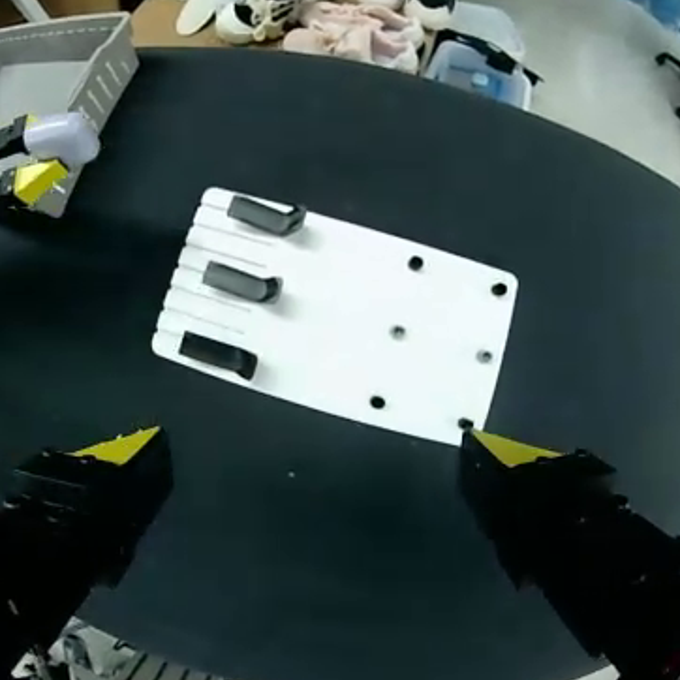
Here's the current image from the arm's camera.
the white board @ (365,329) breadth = 15.9 centimeters
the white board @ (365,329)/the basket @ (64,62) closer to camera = the white board
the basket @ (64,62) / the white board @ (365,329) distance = 53.7 centimeters
